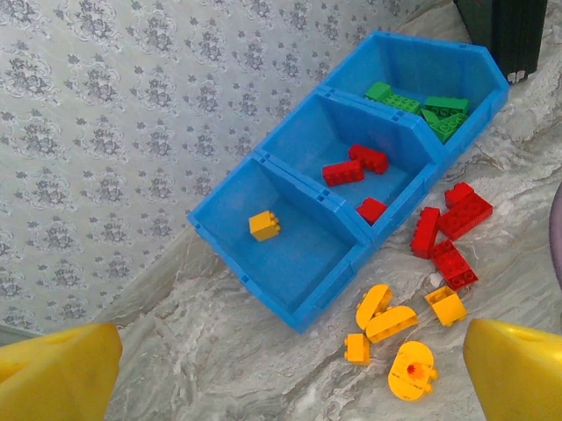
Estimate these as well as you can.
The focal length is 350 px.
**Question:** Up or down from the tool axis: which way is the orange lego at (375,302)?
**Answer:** down

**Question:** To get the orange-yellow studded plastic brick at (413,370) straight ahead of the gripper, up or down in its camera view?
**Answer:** down

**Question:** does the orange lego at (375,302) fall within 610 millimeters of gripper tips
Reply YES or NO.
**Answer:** YES

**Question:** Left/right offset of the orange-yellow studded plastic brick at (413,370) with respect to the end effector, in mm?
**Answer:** right by 137

